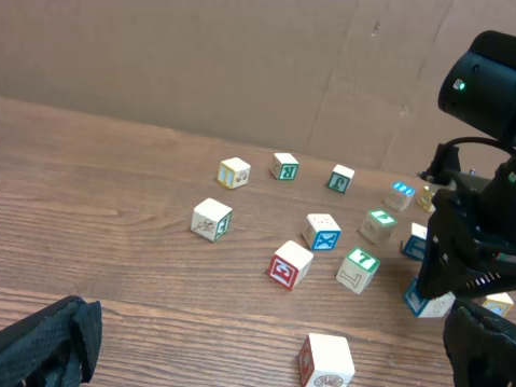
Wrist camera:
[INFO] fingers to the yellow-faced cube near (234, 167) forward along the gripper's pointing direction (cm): 35.9
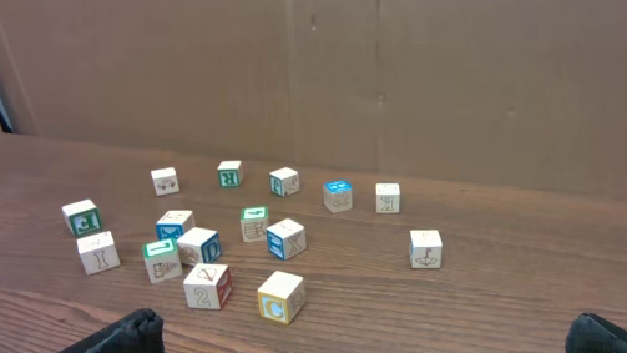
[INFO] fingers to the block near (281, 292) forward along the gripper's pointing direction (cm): 20.0
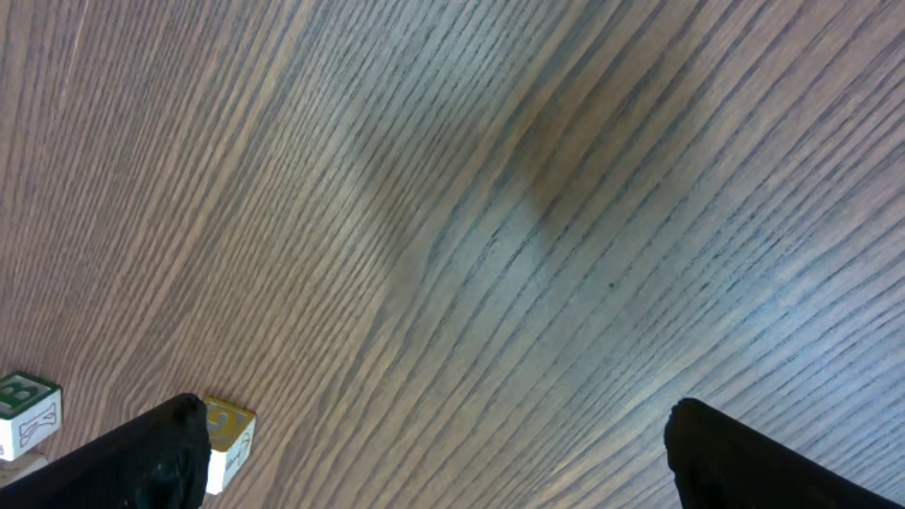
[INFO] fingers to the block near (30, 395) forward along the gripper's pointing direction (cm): 12.8
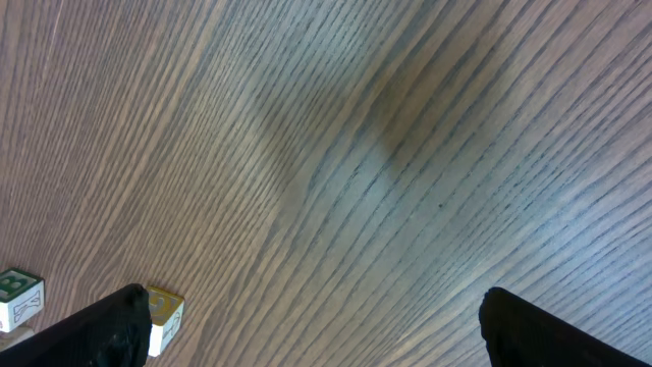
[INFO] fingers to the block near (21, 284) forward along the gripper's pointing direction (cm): 12.8
